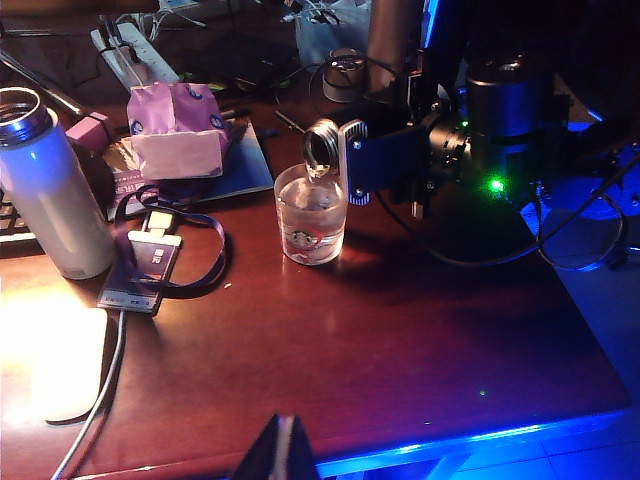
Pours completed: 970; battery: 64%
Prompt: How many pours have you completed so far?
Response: I have completed 970 pours so far.

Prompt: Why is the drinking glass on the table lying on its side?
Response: It isn't; it's standing upright.

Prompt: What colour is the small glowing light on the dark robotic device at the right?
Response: Green

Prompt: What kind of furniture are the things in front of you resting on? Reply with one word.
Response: Table

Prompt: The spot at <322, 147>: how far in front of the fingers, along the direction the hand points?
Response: roughly 35.8 cm

